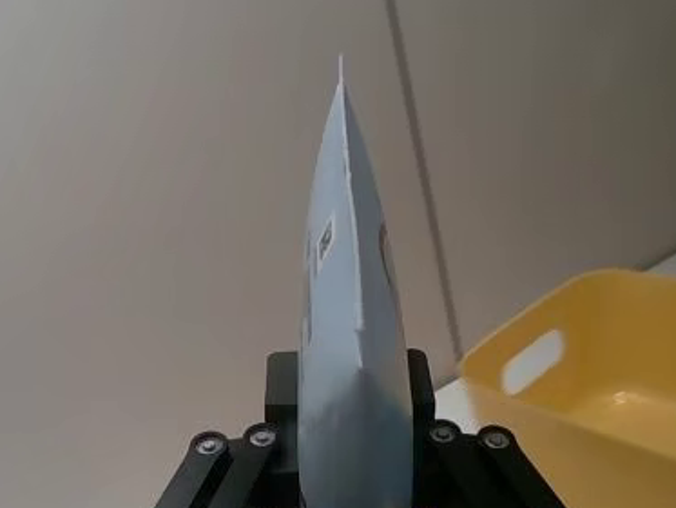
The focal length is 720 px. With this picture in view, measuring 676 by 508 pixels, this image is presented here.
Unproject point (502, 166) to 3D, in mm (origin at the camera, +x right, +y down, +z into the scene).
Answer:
(155, -82, 682)

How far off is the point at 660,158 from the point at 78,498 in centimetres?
69.2

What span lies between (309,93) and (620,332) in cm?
30.7

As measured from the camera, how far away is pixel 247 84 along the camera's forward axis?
511 mm

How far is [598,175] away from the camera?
760 mm

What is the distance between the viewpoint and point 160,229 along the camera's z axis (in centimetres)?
50.1

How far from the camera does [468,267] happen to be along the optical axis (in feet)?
2.24

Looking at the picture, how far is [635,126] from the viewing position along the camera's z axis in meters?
0.77

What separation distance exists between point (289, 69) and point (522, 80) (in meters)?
0.25

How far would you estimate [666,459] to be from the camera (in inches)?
14.49

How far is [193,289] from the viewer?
0.53 m

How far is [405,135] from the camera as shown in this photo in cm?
60.4

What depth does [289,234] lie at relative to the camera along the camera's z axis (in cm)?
56.2

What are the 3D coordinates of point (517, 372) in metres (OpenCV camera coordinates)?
(0.146, 0.097, 0.581)

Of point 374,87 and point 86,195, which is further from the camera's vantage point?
point 374,87

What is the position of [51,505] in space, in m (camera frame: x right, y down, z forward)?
(-0.203, 0.178, 0.490)

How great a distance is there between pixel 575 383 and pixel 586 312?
0.203 feet

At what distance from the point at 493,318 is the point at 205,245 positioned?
32.3cm

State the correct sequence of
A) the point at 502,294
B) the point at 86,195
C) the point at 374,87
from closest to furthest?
the point at 86,195
the point at 374,87
the point at 502,294

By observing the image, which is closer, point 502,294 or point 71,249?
point 71,249

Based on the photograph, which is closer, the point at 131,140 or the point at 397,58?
the point at 131,140

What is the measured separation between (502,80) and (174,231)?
33.3 cm

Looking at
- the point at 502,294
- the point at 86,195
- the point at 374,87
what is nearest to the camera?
the point at 86,195
